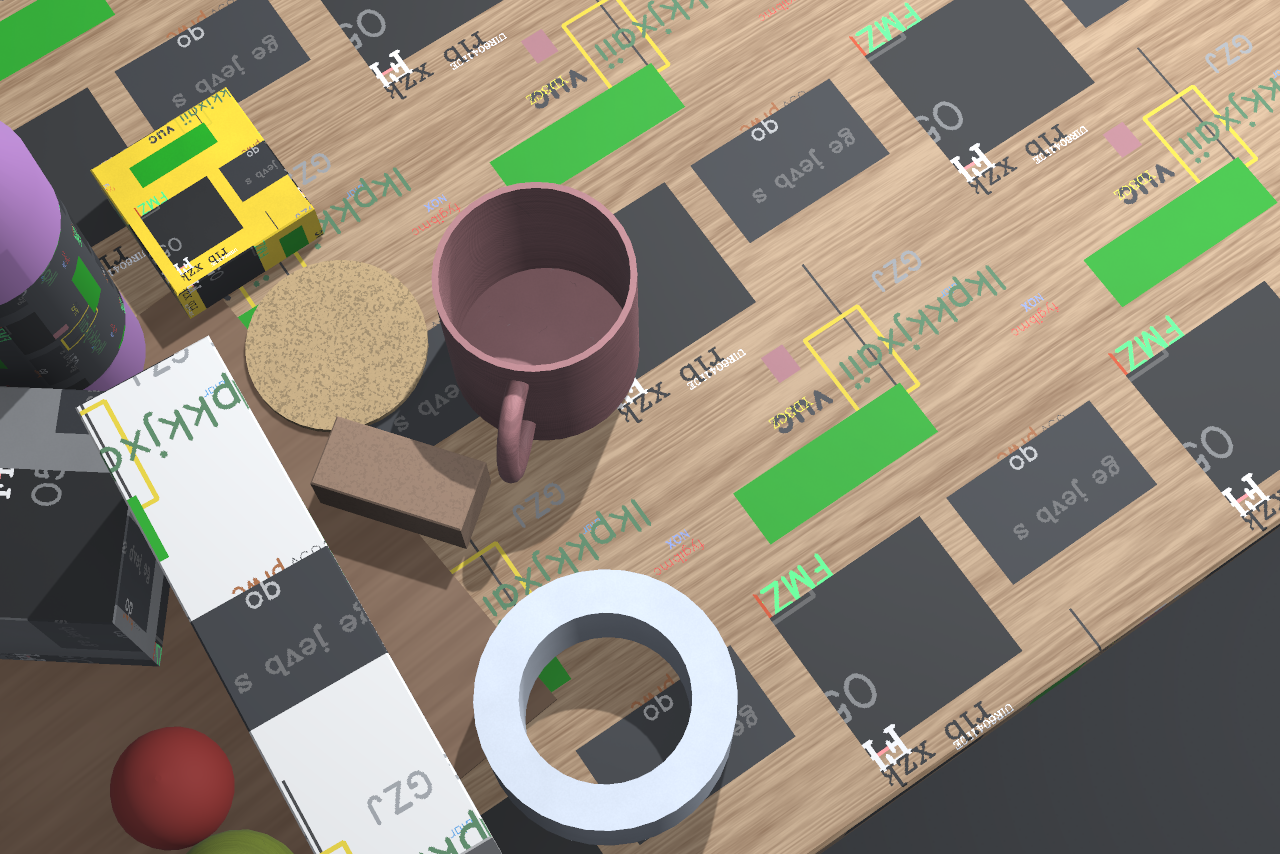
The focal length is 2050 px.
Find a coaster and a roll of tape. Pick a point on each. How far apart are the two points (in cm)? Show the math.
Coaster: pixel (336, 345), depth: about 99.7 cm
Roll of tape: pixel (569, 625), depth: about 91.3 cm
Offset across the image: about 17.3 cm
Depth offset = 99.7 - 91.3 = 8.4 cm
Straight-line distance = sqrt(offset across the image^2 + depth offset^2) = sqrt(17.3^2 + 8.4^2) = 19.2 cm
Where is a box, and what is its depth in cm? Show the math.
Location: (208, 202)
Edges: (161, 126), (256, 276)
Size in the image = sqrt((256 - 161)^2 + (276 - 126)^2) = 178 px
True size: about 8.8 cm
Depth = focal length * true size / size in the image = 2050 * 8.8 / 178 = 101.3 cm
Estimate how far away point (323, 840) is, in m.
0.742
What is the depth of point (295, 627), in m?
0.768
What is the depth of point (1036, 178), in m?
1.029
